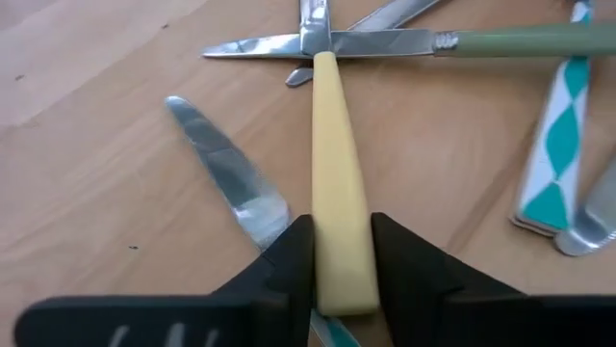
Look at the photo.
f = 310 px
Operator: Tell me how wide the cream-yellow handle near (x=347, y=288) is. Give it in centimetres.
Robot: 1.6 centimetres
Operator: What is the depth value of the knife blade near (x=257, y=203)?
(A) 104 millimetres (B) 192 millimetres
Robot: (A) 104 millimetres
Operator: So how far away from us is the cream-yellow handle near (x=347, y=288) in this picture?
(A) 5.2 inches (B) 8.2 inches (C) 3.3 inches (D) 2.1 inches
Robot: (C) 3.3 inches
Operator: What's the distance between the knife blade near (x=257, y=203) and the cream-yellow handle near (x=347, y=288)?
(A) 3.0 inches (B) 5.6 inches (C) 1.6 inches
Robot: (C) 1.6 inches
